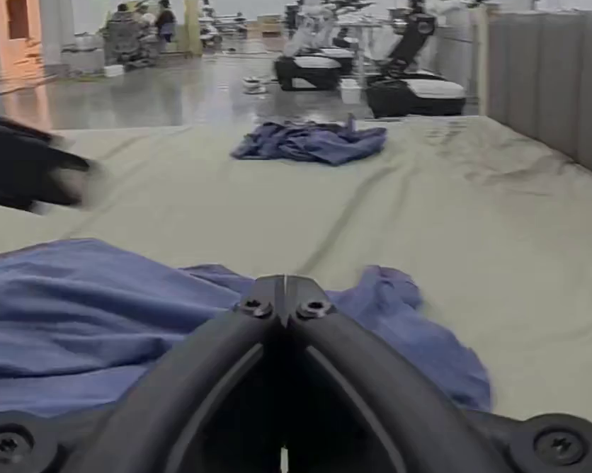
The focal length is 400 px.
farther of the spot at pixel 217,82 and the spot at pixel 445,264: spot at pixel 217,82
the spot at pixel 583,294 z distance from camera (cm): 43.9
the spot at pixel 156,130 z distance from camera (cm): 117.2
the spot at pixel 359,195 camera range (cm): 74.7
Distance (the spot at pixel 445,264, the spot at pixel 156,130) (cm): 96.9
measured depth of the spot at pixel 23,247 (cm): 55.5
